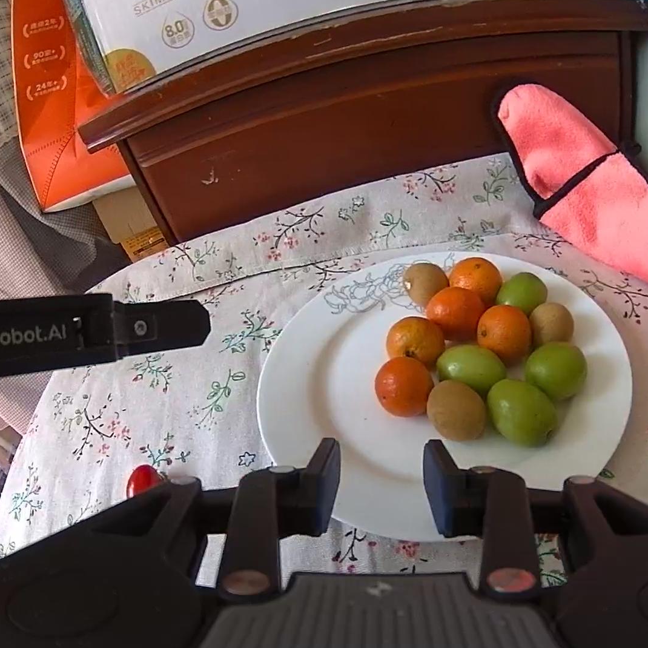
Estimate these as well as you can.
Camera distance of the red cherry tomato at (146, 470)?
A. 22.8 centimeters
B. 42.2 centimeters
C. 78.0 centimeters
A. 22.8 centimeters
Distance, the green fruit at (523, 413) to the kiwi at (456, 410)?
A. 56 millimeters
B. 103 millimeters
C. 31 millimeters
C. 31 millimeters
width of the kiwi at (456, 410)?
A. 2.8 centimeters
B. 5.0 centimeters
A. 2.8 centimeters
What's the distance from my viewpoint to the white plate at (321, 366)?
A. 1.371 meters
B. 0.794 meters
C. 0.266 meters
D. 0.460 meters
C. 0.266 meters
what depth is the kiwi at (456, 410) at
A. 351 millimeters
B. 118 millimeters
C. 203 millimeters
C. 203 millimeters
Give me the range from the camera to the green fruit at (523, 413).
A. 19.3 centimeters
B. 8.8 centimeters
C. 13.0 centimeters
A. 19.3 centimeters
